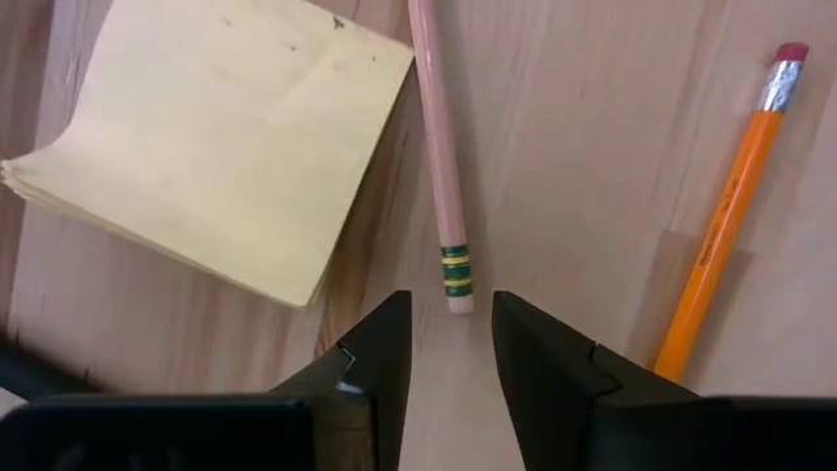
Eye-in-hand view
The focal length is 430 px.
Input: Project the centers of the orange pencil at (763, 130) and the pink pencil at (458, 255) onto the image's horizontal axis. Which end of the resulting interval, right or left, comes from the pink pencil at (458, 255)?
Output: left
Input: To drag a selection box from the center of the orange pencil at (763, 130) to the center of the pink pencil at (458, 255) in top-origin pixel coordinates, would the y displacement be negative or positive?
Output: positive
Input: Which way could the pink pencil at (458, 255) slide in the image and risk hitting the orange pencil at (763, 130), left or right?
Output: right
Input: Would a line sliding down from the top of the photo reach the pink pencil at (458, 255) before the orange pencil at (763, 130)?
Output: no
